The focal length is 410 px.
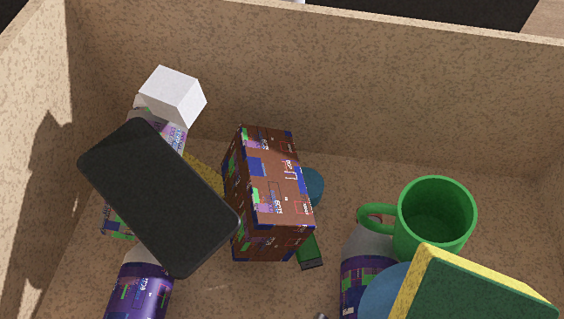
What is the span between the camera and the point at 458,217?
0.384 m

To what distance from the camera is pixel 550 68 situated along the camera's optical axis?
41.1cm

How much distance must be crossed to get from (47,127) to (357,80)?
315 mm

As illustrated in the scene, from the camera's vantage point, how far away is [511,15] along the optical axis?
2.981ft

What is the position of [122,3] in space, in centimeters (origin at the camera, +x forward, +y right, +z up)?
(41.0, -15.5, 15.2)

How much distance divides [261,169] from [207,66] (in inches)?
5.40

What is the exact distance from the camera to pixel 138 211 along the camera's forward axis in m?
0.356

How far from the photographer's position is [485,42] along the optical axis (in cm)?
39.6

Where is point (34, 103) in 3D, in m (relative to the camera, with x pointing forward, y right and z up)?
(0.378, -0.219, 0.050)

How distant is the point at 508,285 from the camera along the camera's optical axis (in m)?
0.225

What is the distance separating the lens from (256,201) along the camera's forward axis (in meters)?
0.388

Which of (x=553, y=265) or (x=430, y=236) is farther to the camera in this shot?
(x=553, y=265)

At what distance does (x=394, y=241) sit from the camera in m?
0.405

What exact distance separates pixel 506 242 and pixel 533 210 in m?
0.073

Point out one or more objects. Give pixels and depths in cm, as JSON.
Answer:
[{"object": "plug", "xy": [309, 254], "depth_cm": 46.7}, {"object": "bottle", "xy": [136, 307], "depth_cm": 38.2}, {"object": "phone", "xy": [159, 197], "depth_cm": 36.1}, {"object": "box", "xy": [266, 194], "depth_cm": 39.8}]

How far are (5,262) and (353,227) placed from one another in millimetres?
351
